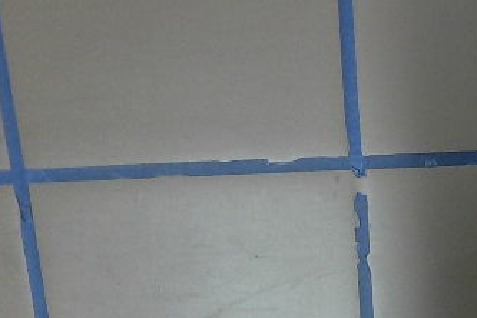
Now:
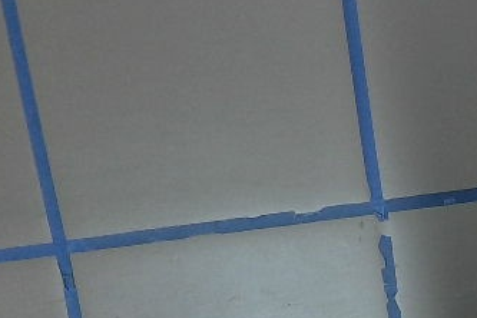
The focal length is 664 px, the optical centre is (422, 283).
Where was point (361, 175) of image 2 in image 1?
[341, 128]
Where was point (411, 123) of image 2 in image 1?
[398, 77]
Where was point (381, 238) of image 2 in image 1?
[357, 195]
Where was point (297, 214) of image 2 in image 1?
[270, 162]
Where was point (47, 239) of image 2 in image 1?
[5, 167]
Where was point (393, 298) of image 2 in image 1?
[364, 258]
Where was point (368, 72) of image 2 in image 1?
[357, 18]
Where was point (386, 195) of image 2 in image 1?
[365, 151]
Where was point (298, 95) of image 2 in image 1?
[281, 36]
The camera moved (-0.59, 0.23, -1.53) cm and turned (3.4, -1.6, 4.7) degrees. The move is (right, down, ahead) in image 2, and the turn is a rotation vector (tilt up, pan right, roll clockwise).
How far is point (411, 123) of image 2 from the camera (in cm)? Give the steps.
Match in image 1: (398, 77)
Lens distortion: small
With the camera's turn undone = (398, 77) rotated by (-3.4, 1.6, -4.7) degrees = (402, 121)
Shift in x = 402 - 411 = -9 px, too small to triangulate
Depth ≈ 49.4 cm
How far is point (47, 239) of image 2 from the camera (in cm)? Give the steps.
Match in image 1: (5, 167)
Lens distortion: small
With the camera's turn undone = (5, 167) rotated by (-3.4, 1.6, -4.7) degrees = (27, 242)
Shift in x = 27 - 47 = -20 px
Pixels from centre = 27 - 422 = -395 px
Depth = (focal length × move right - pixels from centre × move ahead) / shift = (664 × (-0.59) - (-395) × (-1.53)) / (-20) = (-391.76 - 604.35) / (-20) = -996.11 / (-20) = 49.8 cm
